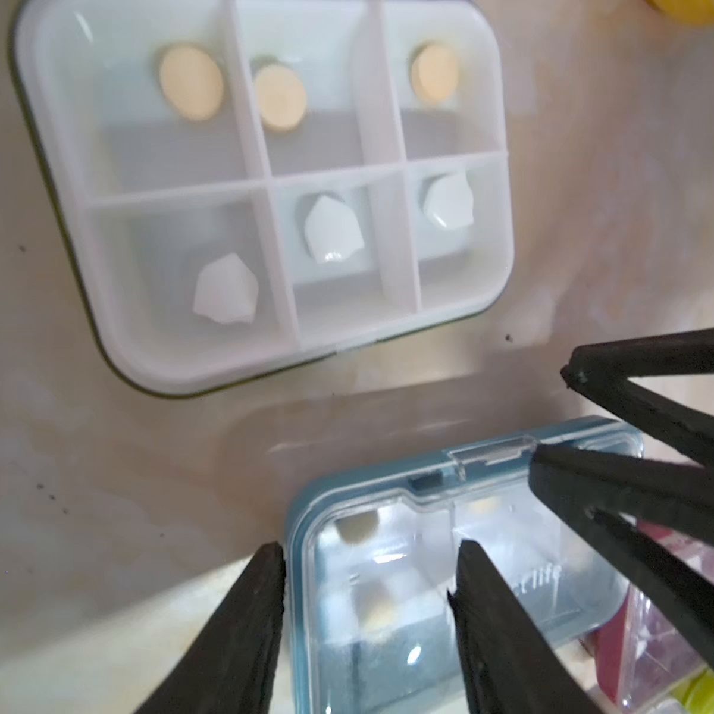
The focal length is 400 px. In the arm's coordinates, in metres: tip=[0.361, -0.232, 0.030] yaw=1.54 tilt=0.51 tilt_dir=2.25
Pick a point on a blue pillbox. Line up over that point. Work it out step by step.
Blue pillbox: at (406, 588)
Going straight down, the gripper lands at: (347, 551)
Error right in the image ~ 0.017 m
Error up in the image ~ -0.013 m
Image right, in the arm's axes = (cos(yaw), sin(yaw)) = (cos(1.54), sin(1.54)) = (0.031, 1.000)
Image up, in the arm's axes = (-sin(yaw), cos(yaw)) = (-1.000, 0.031)
Move = error right * image right + error up * image up = 0.017 * (0.031, 1.000) + (-0.013) * (-1.000, 0.031) = (0.014, 0.017) m
Goal = tip + move = (0.361, -0.232) + (0.014, 0.017) = (0.375, -0.215) m
Length of the move = sqrt(0.014**2 + 0.017**2) = 0.022 m
Lined up already (within 0.02 m)? 0.022 >= 0.02, so no
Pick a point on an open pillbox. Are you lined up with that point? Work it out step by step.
Open pillbox: at (271, 184)
Going straight down, the gripper lands at: (347, 551)
Error right in the image ~ -0.019 m
Error up in the image ~ 0.081 m
Image right, in the arm's axes = (cos(yaw), sin(yaw)) = (cos(1.54), sin(1.54)) = (0.031, 1.000)
Image up, in the arm's axes = (-sin(yaw), cos(yaw)) = (-1.000, 0.031)
Move = error right * image right + error up * image up = -0.019 * (0.031, 1.000) + 0.081 * (-1.000, 0.031) = (-0.082, -0.016) m
Goal = tip + move = (0.361, -0.232) + (-0.082, -0.016) = (0.279, -0.248) m
Length of the move = sqrt((-0.082)**2 + (-0.016)**2) = 0.084 m
Lined up (within 0.02 m)? 0.084 >= 0.02, so no
